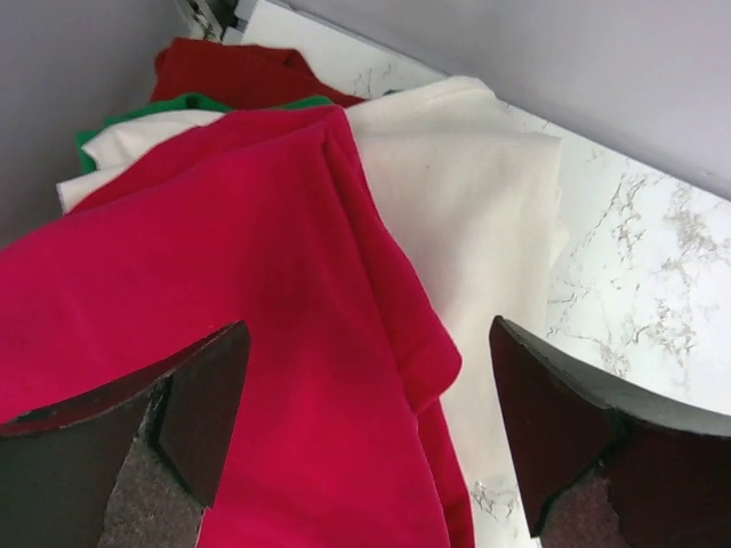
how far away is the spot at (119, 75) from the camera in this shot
about 27.1 centimeters

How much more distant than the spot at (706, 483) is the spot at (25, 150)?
about 17.3 centimeters

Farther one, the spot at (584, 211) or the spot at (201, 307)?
the spot at (584, 211)

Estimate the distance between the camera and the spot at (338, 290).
about 17.7 centimeters

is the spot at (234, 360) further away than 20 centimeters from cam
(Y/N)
N

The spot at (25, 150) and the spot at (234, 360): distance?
about 18.8 centimeters

